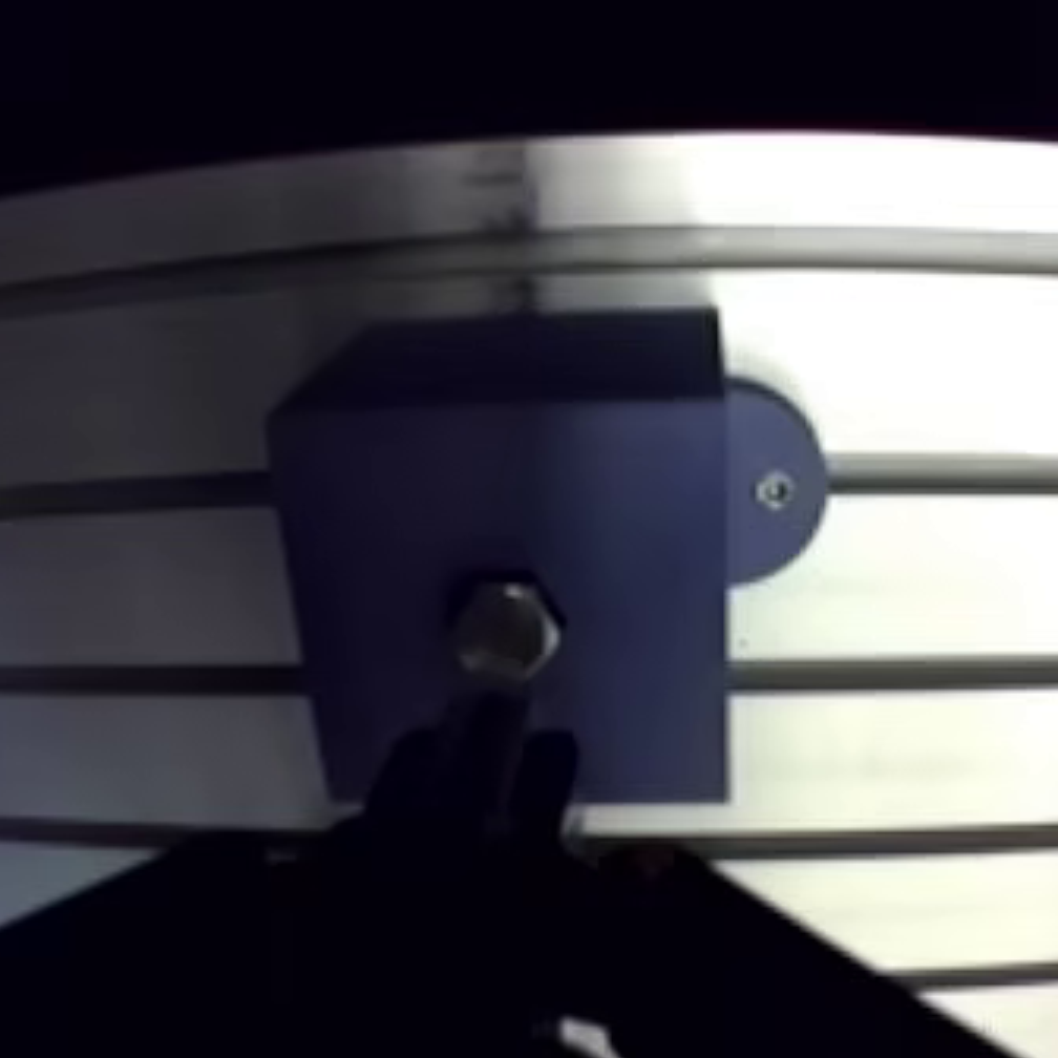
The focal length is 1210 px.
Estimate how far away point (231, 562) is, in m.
0.269
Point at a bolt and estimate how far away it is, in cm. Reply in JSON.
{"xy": [508, 631], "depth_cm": 19.3}
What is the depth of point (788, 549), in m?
0.256
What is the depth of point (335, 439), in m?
0.185
